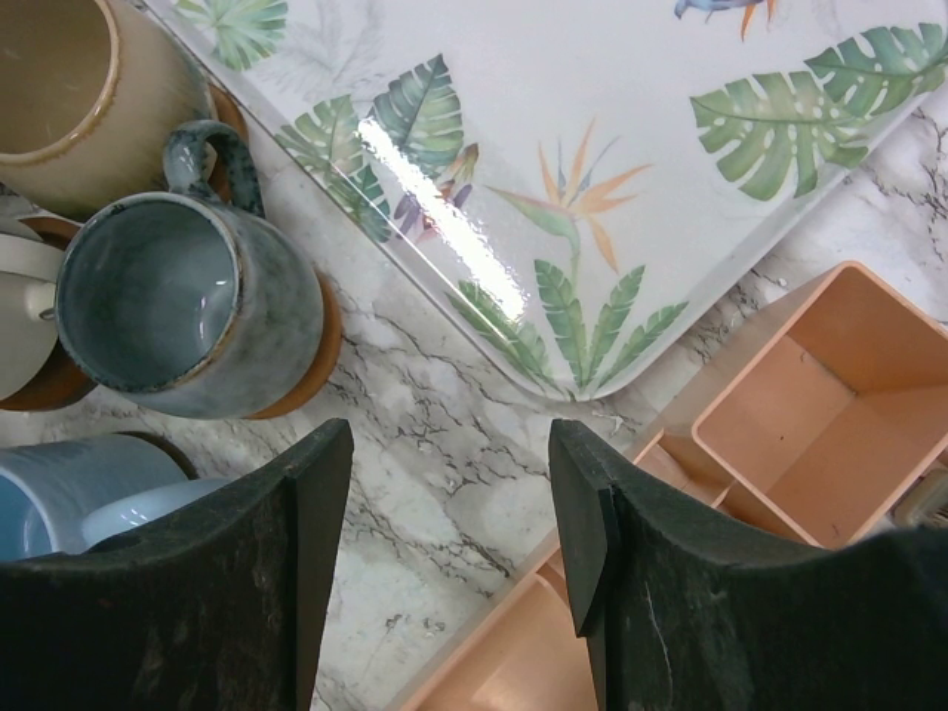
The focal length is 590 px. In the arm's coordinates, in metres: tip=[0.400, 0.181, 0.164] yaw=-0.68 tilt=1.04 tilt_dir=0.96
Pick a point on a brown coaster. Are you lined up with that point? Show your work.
Brown coaster: pixel (331, 344)
Going straight down, the gripper lands at: (491, 439)
Offset right in the image ~ -0.082 m
Offset up in the image ~ 0.048 m
Image right, in the arm's axes = (cos(yaw), sin(yaw)) = (cos(-0.68), sin(-0.68)) = (0.778, -0.629)
Image up, in the arm's axes = (-sin(yaw), cos(yaw)) = (0.629, 0.778)
Move = offset right * image right + offset up * image up = -0.082 * (0.778, -0.629) + 0.048 * (0.629, 0.778) = (-0.034, 0.089) m
Goal = tip + move = (0.400, 0.181) + (-0.034, 0.089) = (0.366, 0.270) m
Distance to move = sqrt((-0.034)**2 + 0.089**2) = 0.095 m
Lined up (within 0.02 m)? 0.095 >= 0.02, so no
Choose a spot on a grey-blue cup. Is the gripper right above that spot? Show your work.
Grey-blue cup: pixel (188, 304)
Going straight down, the gripper lands at: (491, 439)
Offset right in the image ~ -0.149 m
Offset up in the image ~ 0.067 m
Image right, in the arm's axes = (cos(yaw), sin(yaw)) = (cos(-0.68), sin(-0.68)) = (0.778, -0.629)
Image up, in the arm's axes = (-sin(yaw), cos(yaw)) = (0.629, 0.778)
Move = offset right * image right + offset up * image up = -0.149 * (0.778, -0.629) + 0.067 * (0.629, 0.778) = (-0.074, 0.146) m
Goal = tip + move = (0.400, 0.181) + (-0.074, 0.146) = (0.326, 0.327) m
Distance to move = sqrt((-0.074)**2 + 0.146**2) = 0.164 m
Lined up (within 0.02 m)? 0.164 >= 0.02, so no
